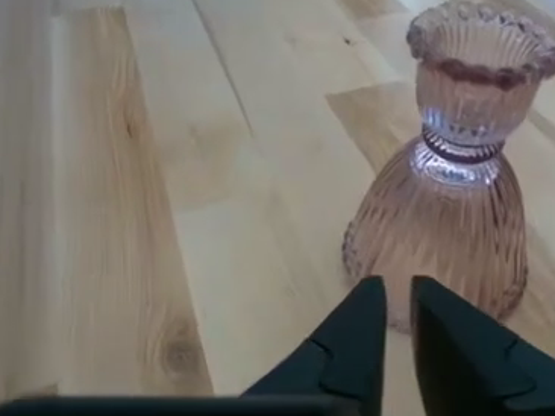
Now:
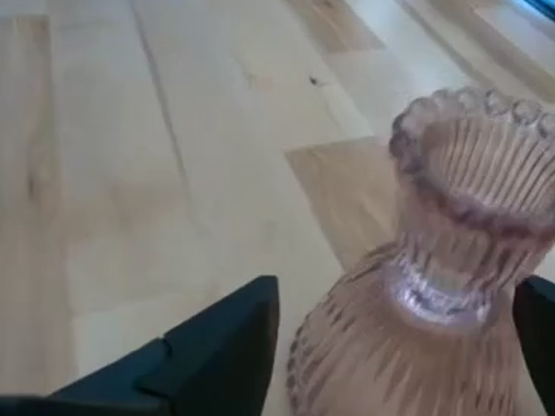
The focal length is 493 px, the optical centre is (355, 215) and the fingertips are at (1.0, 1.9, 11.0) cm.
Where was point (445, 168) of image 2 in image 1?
[449, 53]
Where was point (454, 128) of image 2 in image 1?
[456, 28]
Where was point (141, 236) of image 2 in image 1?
[216, 160]
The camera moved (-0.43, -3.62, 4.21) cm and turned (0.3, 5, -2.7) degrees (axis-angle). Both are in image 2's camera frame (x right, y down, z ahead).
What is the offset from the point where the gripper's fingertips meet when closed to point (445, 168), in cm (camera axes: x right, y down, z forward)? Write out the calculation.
Same point in image 1: (449, 53)
Lens distortion: small
With the camera's turn undone = (449, 53) rotated by (-0.3, -5, 2.7) degrees = (412, 62)
Parallax in y = 62 - 168 = -106 px
Pixels from centre = 62 - 215 = -153 px
Depth = (focal length · move down - pixels from centre · move ahead) / parallax = (493 · (-3.62) - (-153) · 4.21) / (-106) = (-1784.66 - (-644.13)) / (-106) = -1140.53 / (-106) = 10.8 cm
Right of the camera = (x - centre x) · depth / focal length = (445 - 355) · 10.8 / 493 = 2.0 cm
Down from the camera = (y - centre y) · depth / focal length = (168 - 215) · 10.8 / 493 = -1.0 cm
Offset = (right, down, depth) - fingertips = (2.0, -1.0, 10.8) - (1.0, 1.9, 11.0) = (1.0, -2.9, -0.2) cm
Between the fingers? no
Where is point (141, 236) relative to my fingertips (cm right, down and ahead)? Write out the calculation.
Same point in image 1: (216, 160)
Lens distortion: small
With the camera's turn undone = (216, 160) rotated by (-0.3, -5, 2.7) degrees = (171, 153)
Parallax in y = 153 - 236 = -83 px
Pixels from centre = 153 - 215 = -62 px
Depth = (focal length · move down - pixels from centre · move ahead) / parallax = (493 · (-3.62) - (-62) · 4.21) / (-83) = (-1784.66 - (-261.02)) / (-83) = -1523.64 / (-83) = 18.4 cm
Right of the camera = (x - centre x) · depth / focal length = (141 - 355) · 18.4 / 493 = -8.0 cm
Down from the camera = (y - centre y) · depth / focal length = (236 - 215) · 18.4 / 493 = 0.8 cm
Offset = (right, down, depth) - fingertips = (-8.0, 0.8, 18.4) - (1.0, 1.9, 11.0) = (-9.0, -1.1, 7.4) cm
Between the fingers? no
